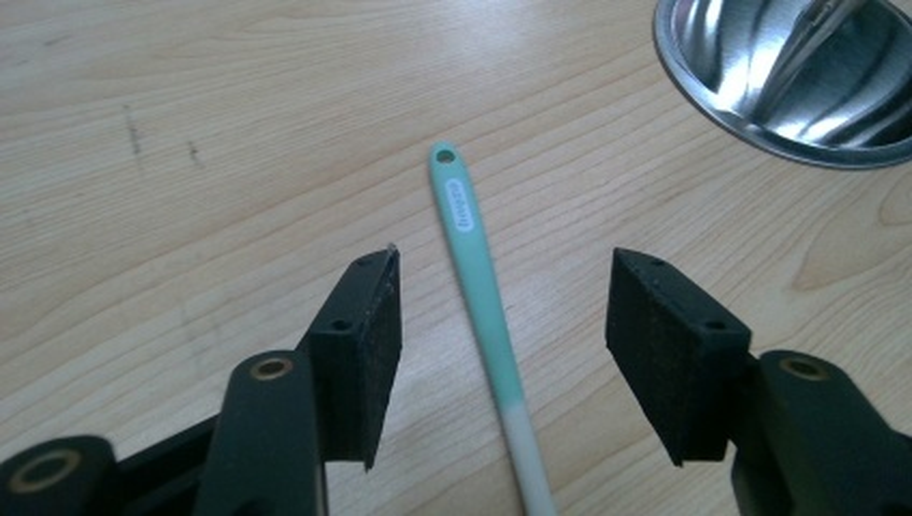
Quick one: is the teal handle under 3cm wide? Yep.
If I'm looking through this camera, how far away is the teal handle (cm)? 19cm.
